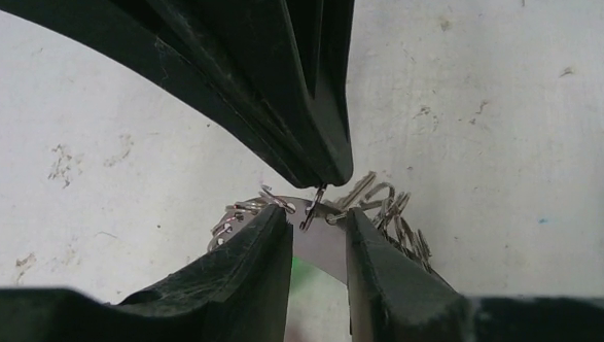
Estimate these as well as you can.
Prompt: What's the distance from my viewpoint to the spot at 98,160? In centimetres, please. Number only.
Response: 30.3

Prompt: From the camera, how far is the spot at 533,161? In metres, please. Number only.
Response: 0.200

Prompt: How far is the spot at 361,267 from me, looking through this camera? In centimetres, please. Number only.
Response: 9.2

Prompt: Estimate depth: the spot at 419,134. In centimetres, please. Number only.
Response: 22.6

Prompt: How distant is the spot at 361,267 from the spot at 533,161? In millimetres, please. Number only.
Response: 146

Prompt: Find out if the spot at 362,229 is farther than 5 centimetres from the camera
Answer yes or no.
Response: Yes

